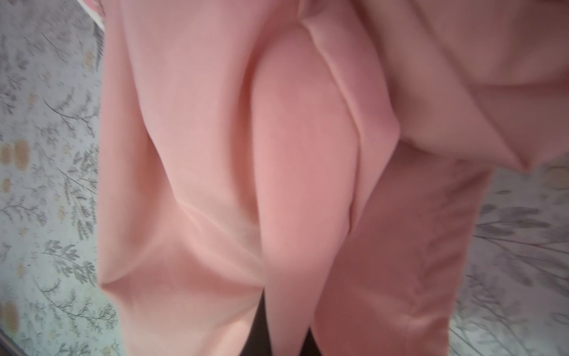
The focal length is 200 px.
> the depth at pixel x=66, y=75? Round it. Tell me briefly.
Somewhere near 9 inches.
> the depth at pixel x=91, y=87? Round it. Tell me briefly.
Somewhere near 8 inches.
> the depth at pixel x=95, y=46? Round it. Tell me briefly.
Somewhere near 8 inches.
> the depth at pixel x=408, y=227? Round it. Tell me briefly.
Somewhere near 4 inches.
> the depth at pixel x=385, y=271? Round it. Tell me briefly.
Somewhere near 5 inches.
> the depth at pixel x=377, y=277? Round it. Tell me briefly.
Somewhere near 5 inches.
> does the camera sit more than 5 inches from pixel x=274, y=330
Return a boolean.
false
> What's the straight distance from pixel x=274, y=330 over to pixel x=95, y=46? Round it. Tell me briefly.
Just about 11 inches.
